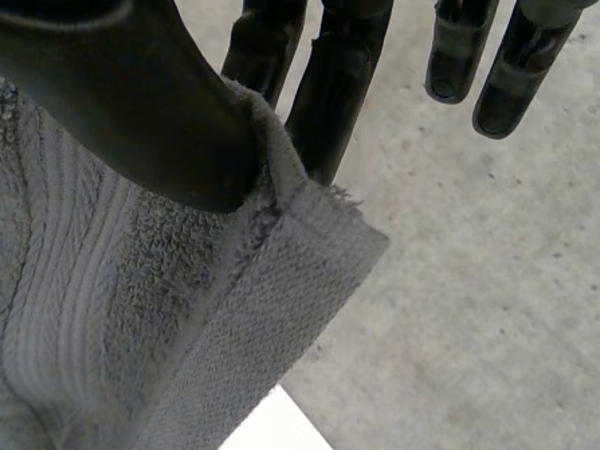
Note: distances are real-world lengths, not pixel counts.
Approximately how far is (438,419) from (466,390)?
5.1cm

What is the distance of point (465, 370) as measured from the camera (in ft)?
2.08

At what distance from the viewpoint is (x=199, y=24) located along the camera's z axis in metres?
0.88

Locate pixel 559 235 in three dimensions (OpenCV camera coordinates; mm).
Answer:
(298, 13, 612)

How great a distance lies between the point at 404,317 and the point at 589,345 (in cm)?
20.9

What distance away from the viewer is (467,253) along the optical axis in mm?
652

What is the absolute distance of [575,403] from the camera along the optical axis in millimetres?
582

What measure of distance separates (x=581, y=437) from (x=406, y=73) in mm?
488

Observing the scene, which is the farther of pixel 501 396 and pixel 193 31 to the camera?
pixel 193 31

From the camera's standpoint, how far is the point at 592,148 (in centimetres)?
61.1

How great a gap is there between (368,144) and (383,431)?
14.86 inches

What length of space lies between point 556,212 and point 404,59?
0.916ft

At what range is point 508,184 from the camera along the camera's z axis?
0.64 m

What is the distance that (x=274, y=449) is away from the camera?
0.60 meters

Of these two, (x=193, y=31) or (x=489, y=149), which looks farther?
(x=193, y=31)

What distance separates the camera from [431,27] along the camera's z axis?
71.2 centimetres

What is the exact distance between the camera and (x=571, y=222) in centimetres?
61.0

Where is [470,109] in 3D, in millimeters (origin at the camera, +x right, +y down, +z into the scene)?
(214, -144, 675)

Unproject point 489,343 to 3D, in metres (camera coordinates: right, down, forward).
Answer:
(0.225, 0.141, 0.627)

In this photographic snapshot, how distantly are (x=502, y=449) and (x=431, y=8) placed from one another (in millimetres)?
560
